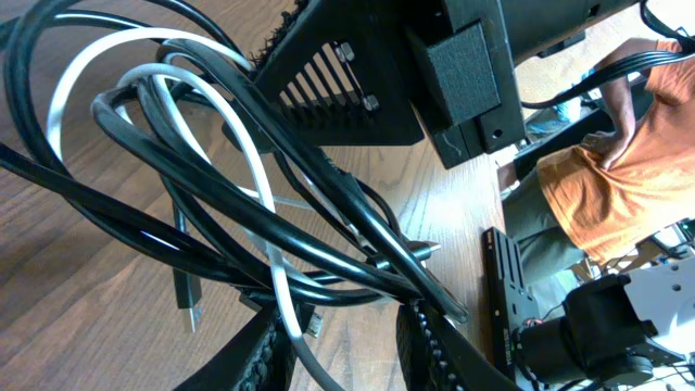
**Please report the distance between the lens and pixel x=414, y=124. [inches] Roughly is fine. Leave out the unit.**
5

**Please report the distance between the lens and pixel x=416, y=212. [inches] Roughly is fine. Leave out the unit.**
20

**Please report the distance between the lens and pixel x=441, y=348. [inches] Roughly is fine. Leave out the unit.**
3

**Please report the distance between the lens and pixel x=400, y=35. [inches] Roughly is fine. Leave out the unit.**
4

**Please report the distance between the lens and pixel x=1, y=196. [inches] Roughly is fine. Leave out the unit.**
9

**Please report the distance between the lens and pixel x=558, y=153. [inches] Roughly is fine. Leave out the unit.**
50

